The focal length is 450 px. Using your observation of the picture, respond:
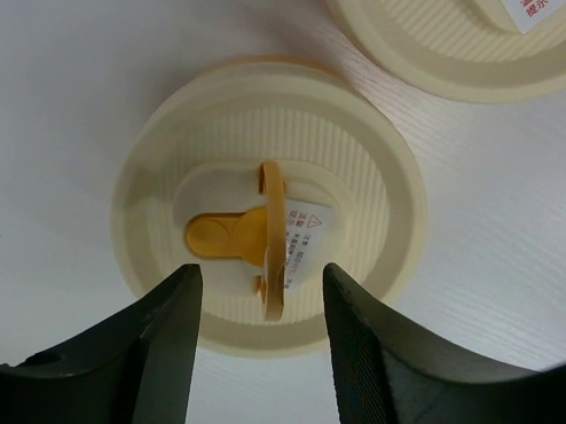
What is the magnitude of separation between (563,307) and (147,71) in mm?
262

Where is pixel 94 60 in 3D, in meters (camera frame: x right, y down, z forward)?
(-0.085, -0.069, 0.197)

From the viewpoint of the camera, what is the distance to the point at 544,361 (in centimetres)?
28.6

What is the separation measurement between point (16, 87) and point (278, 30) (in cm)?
12.4

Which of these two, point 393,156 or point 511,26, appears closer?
point 511,26

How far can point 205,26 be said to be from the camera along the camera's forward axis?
19.3cm

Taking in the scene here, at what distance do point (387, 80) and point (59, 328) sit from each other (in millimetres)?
234

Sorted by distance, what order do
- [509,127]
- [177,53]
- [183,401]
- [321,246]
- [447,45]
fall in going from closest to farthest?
[183,401] < [447,45] < [321,246] < [177,53] < [509,127]

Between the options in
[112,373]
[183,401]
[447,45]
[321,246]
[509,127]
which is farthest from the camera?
[509,127]

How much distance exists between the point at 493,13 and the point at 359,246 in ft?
0.288

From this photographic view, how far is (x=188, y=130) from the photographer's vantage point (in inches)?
6.01

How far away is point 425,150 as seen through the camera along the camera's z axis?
221mm

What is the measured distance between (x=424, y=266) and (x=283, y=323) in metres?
0.100

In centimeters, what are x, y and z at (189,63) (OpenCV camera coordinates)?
(-4.2, -6.7, 19.9)

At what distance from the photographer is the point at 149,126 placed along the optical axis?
15.3 centimetres

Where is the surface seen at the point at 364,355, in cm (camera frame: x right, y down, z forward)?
(1.6, 2.8, 8.8)

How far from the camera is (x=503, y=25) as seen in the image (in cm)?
13.7

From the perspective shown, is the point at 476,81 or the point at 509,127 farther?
the point at 509,127

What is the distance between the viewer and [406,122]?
0.214m

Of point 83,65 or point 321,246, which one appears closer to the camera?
point 321,246

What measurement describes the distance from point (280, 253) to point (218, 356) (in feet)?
0.527

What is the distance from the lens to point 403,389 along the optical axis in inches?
2.52

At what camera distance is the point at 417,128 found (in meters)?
0.216
